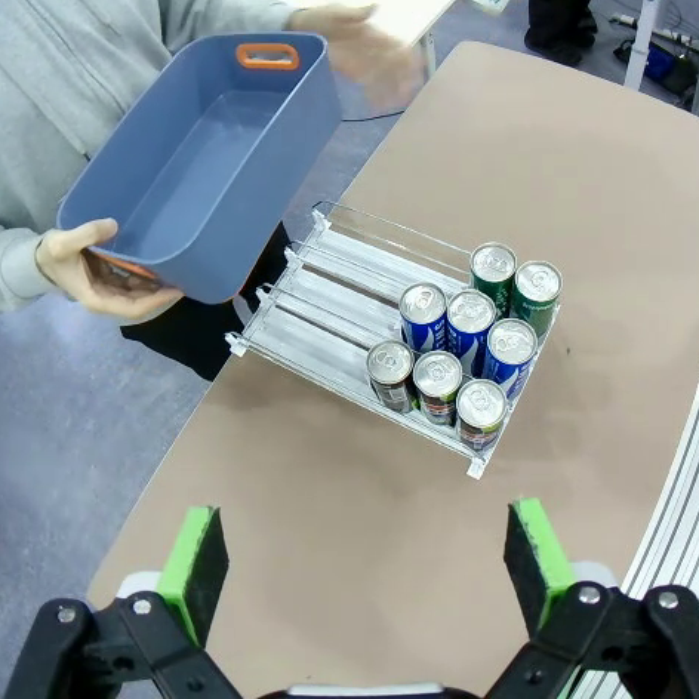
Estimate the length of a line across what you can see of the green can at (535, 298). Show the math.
Real span ≈ 4.9 cm
Opposite edges: (513, 292), (556, 304)
Apparent span = sqrt((556 - 513)^2 + (304 - 292)^2) = 45 px
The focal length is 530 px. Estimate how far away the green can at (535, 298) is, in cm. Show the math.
Distance from the camera = focal length * real span / apparent span = 530 * 4.9 / 45 = 57.7 cm
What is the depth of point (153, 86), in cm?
51.2
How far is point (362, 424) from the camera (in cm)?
66.7
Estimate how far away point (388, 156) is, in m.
0.835
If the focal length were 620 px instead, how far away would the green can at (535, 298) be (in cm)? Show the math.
Distance from the camera = focal length * real span / apparent span = 620 * 4.9 / 45 = 67.5 cm
